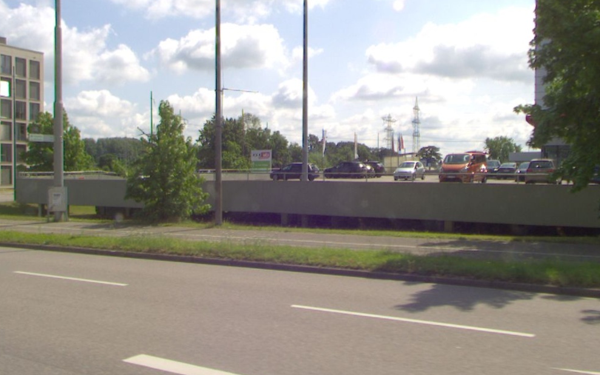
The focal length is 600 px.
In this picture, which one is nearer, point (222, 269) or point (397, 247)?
point (222, 269)

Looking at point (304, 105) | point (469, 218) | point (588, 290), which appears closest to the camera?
point (588, 290)

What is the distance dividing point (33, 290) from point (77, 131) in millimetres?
44156

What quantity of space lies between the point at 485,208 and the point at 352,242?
745 cm

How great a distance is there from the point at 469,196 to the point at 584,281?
38.5 ft

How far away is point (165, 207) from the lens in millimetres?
20747

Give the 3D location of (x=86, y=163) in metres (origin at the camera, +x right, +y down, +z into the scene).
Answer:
(-18.90, -2.04, 52.70)

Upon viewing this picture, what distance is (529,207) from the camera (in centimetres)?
1913

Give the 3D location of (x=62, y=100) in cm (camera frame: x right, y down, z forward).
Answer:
(-884, -311, 2212)

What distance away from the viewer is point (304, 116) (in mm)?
23778

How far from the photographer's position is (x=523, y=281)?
8910 millimetres

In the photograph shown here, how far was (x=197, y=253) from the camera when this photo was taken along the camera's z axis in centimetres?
1242

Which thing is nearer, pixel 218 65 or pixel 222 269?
pixel 222 269

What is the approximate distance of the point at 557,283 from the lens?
8663 millimetres

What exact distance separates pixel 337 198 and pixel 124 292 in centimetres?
1459

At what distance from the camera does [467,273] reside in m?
9.44

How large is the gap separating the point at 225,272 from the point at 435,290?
388 cm

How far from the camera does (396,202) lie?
70.4 ft

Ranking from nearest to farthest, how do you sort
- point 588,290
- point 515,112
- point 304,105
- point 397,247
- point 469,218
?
point 588,290
point 397,247
point 515,112
point 469,218
point 304,105

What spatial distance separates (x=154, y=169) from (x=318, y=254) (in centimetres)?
1087

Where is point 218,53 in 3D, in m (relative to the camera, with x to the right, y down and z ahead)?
(-2.57, -4.04, 18.68)

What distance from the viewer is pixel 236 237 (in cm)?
1569

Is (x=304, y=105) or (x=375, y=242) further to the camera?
(x=304, y=105)
